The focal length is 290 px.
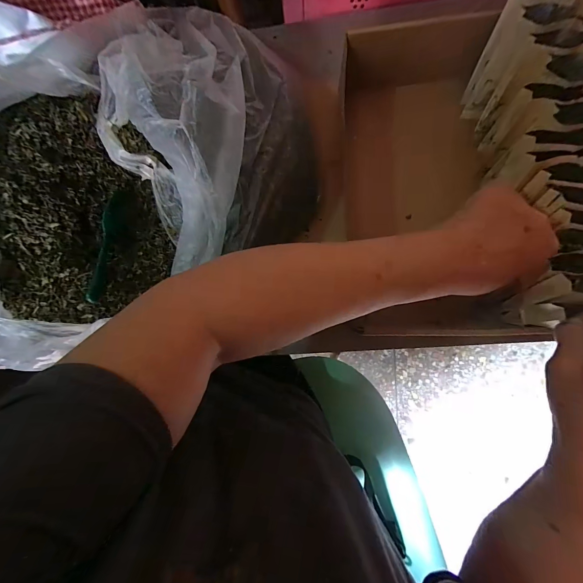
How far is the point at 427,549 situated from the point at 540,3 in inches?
25.14

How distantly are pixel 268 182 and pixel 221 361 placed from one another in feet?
0.664

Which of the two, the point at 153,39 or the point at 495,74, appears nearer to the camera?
the point at 153,39

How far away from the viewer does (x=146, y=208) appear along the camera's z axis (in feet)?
1.223

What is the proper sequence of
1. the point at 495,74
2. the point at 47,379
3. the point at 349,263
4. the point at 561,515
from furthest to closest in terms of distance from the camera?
the point at 495,74
the point at 561,515
the point at 349,263
the point at 47,379

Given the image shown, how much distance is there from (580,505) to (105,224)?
1.723 ft

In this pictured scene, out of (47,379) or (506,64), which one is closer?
(47,379)

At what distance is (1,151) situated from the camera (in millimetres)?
302

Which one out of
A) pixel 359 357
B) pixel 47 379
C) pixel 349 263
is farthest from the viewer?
pixel 359 357

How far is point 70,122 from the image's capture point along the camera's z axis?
1.026ft

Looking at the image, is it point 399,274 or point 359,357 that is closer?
point 399,274

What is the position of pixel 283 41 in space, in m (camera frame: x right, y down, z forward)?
(-0.013, -0.382, 0.453)

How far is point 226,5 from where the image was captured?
0.531 meters

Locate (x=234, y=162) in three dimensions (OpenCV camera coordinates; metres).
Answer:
(-0.055, -0.122, 0.279)

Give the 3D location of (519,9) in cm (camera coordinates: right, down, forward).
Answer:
(21.3, -26.4, 28.5)

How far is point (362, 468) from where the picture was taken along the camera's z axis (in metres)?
0.463

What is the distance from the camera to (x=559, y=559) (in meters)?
0.239

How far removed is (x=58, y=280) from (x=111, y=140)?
0.547ft

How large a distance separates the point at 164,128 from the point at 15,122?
18.4 cm

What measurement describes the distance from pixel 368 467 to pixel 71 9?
29.80 inches

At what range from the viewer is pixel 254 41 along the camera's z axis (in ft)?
1.042

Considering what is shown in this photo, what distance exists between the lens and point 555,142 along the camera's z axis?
0.892 feet

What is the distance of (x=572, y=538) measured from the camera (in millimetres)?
234
